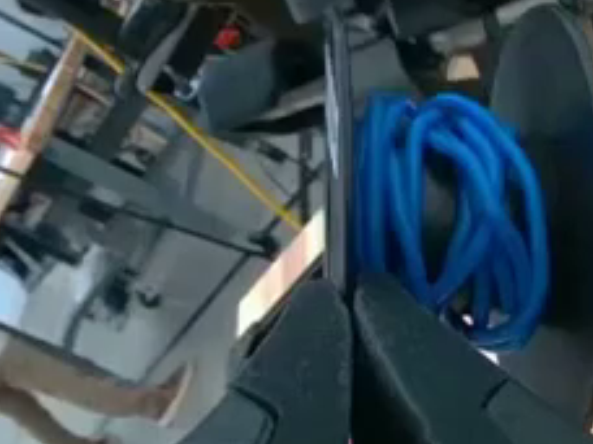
What distance separates the spot at pixel (547, 42) from the spot at pixel (498, 253)?
[a] 0.037 m
[b] 0.063 m
[c] 0.106 m
[d] 0.179 m
[a]
How far away from the viewer does the spot at pixel (414, 411) sit?
[a] 0.070 m
[b] 0.099 m
[c] 0.138 m
[d] 0.194 m
[a]
In three-dimensional space, how far apart are the spot at pixel (107, 258) and the spot at pixel (165, 42)?
[a] 4.208 m
[b] 0.999 m
[c] 1.613 m
[d] 2.606 m
[d]
Between the spot at pixel (414, 411) and the spot at pixel (383, 315), what's the distance?
[a] 0.019 m
[b] 0.072 m
[c] 0.037 m
[a]
What's the depth to the spot at pixel (107, 258)?
[a] 2.173 m
[b] 6.042 m
[c] 3.624 m
[d] 10.075 m
[c]
Could you estimate how far the spot at pixel (498, 253) is from the camera?
[a] 0.645 m
[b] 0.129 m
[c] 0.378 m
[d] 0.221 m
[b]
